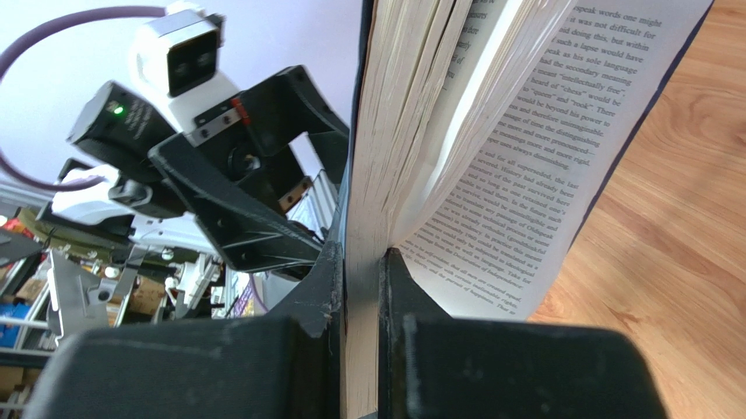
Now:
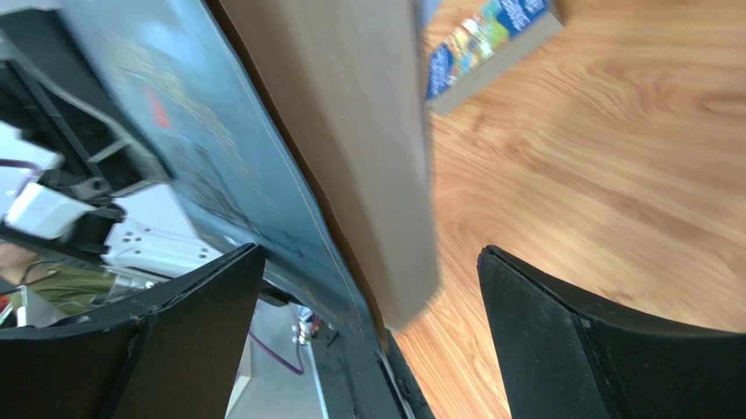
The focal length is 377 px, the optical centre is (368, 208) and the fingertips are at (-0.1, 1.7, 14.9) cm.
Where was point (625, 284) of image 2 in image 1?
[633, 308]
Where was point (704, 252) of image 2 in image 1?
[717, 290]
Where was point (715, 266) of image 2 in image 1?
[724, 304]
